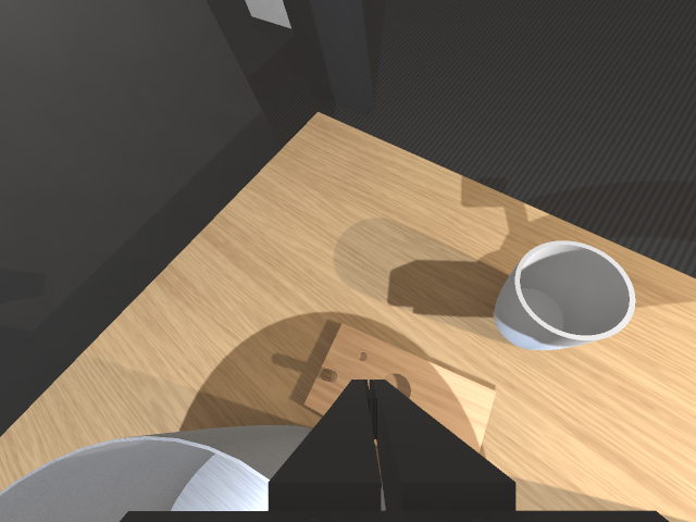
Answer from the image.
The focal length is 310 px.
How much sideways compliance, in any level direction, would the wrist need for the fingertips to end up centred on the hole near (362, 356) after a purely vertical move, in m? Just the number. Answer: 0.042
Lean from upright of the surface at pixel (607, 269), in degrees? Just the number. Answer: 1
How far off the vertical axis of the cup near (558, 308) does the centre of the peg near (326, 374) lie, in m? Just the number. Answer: 0.194
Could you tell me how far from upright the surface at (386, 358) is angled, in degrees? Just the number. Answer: 90
